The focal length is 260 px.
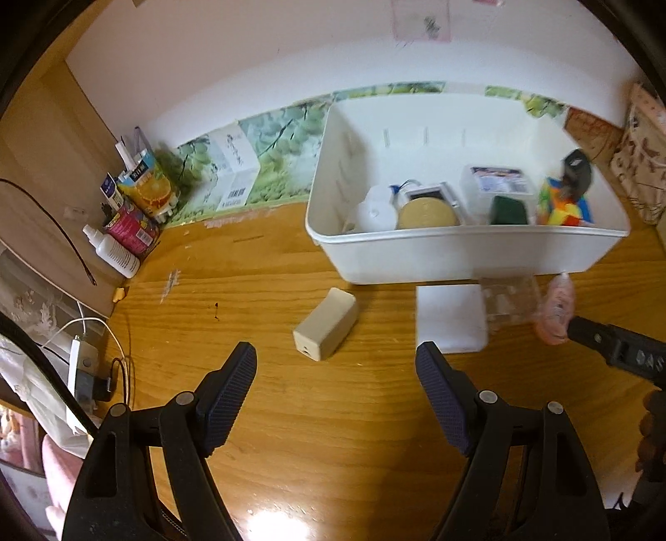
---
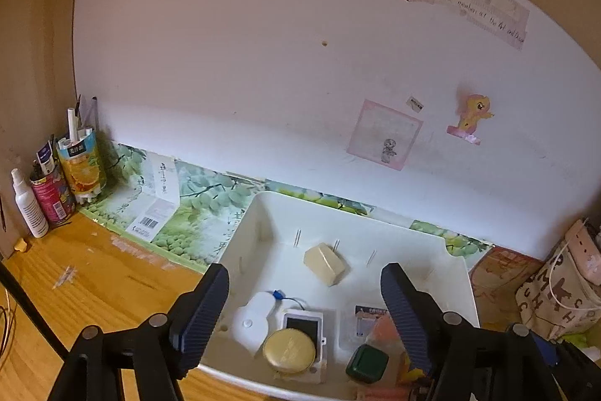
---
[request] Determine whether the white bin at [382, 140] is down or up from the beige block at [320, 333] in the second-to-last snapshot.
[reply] Up.
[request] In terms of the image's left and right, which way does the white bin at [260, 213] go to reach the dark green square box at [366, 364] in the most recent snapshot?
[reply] Right.
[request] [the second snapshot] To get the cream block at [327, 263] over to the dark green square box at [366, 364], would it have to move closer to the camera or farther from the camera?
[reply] Closer.
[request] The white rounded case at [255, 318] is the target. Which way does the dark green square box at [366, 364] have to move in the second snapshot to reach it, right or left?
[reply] Left.
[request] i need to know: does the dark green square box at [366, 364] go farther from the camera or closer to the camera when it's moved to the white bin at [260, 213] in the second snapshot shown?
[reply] Farther.
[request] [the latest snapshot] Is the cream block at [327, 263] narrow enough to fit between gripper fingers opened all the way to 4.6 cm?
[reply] No.
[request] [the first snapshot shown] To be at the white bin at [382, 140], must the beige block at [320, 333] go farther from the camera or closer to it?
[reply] Farther.
